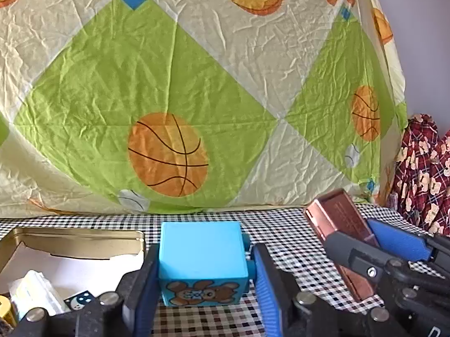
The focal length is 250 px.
<question>Do you know how wide the blue cube at [204, 270] is?</question>
<answer>4 cm</answer>
<question>What's the distance to the basketball-print sheet at [84, 60] from the camera position?</question>
<answer>37 cm</answer>
